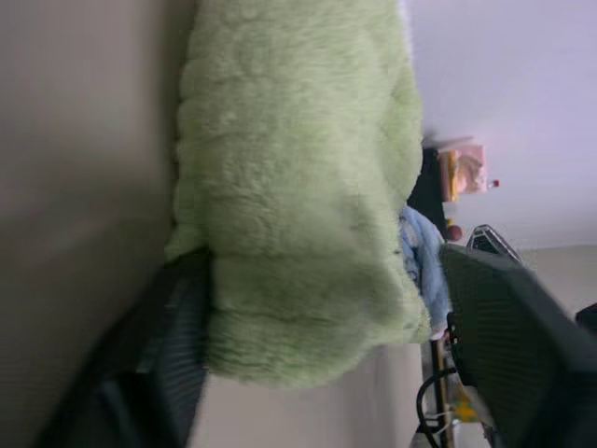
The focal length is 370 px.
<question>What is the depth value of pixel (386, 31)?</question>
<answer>10.8 cm.</answer>
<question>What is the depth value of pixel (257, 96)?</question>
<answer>7.8 cm.</answer>
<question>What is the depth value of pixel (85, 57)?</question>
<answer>6.7 cm.</answer>
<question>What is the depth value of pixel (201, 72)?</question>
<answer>8.0 cm.</answer>
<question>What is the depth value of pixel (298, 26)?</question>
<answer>8.3 cm.</answer>
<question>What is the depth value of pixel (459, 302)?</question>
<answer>9.4 cm.</answer>
